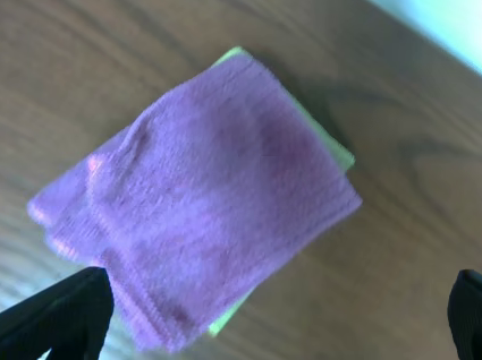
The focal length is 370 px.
[INFO] lateral move to align with the fuzzy purple cloth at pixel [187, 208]: 0.05 metres to the left.
[INFO] jaw tips to the fuzzy purple cloth forward along the tool axis: 0.09 metres.
